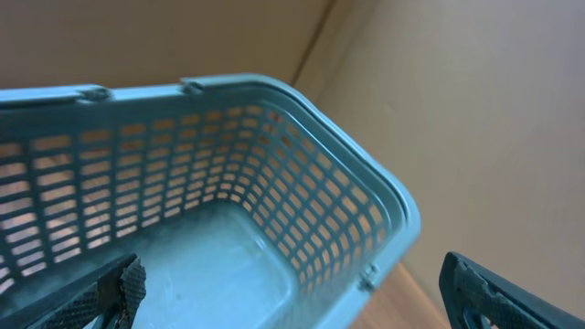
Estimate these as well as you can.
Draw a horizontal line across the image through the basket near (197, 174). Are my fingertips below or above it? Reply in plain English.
The fingertips appear below the basket near (197, 174) in the image.

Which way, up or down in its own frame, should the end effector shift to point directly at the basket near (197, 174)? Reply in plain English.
Move down.

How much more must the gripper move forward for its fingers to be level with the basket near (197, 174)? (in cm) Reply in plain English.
Something like 34.1 cm.

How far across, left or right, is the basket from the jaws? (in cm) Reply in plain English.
Roughly 15.0 cm left.

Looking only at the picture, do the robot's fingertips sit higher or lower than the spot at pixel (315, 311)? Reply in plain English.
The robot's fingertips are higher in the picture.

